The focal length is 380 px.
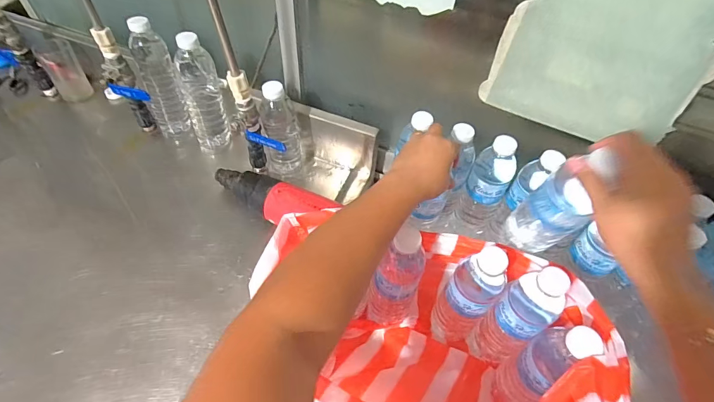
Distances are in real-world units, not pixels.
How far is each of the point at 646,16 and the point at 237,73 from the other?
492mm

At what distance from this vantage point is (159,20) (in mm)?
708

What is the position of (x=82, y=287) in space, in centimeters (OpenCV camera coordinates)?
(-37.5, 11.8, 52.3)

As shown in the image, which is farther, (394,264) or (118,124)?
(118,124)

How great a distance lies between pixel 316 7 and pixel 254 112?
0.188 meters

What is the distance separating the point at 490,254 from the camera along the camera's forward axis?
0.425m

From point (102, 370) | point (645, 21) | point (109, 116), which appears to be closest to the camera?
point (645, 21)

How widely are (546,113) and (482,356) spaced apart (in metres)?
0.353

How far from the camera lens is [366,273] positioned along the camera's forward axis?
0.319 meters

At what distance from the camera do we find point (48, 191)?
1.289m

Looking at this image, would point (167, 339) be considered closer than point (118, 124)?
Yes

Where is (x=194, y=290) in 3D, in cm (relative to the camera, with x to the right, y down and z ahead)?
(-23.2, 12.7, 54.3)

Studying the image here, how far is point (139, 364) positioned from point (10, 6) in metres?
0.938

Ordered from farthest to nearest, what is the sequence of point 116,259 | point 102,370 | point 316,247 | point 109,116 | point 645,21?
point 109,116 > point 116,259 > point 102,370 > point 645,21 > point 316,247

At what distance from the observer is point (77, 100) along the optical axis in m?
0.800

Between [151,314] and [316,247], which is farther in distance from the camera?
[151,314]

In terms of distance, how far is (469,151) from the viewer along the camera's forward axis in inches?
23.11

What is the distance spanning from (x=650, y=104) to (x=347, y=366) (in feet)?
1.683

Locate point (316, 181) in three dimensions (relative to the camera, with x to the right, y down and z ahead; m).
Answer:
(-0.074, -0.036, 0.689)

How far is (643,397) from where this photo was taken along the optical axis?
503 millimetres

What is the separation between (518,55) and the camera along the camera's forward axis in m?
0.486

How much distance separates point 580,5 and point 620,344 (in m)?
0.359

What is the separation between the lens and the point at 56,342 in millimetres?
495
